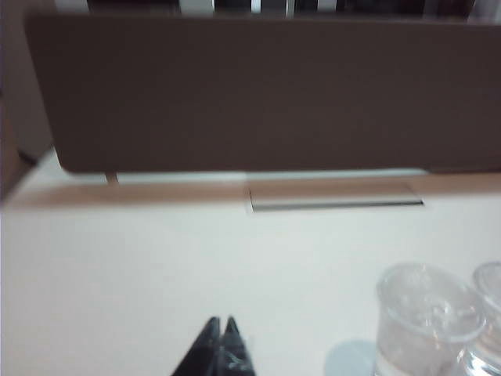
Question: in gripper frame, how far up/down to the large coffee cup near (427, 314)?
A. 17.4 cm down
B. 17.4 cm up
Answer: A. 17.4 cm down

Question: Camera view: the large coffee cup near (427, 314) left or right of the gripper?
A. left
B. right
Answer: B. right

